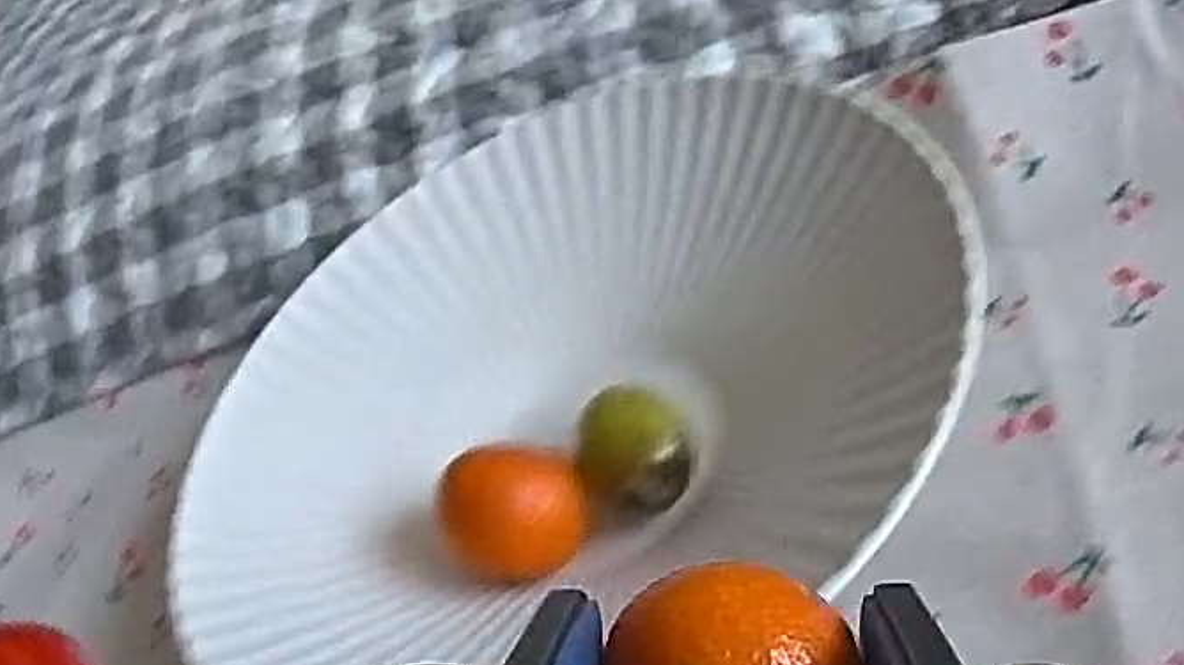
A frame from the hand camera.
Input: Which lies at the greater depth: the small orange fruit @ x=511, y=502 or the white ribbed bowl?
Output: The white ribbed bowl
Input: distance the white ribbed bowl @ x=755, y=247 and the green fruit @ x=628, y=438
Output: Approximately 6.7 centimetres
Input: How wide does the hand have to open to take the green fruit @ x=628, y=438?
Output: Approximately 2.7 centimetres
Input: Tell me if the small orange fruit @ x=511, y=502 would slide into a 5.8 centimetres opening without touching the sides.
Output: Yes
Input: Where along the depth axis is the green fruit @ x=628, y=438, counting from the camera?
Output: Approximately 30.6 centimetres
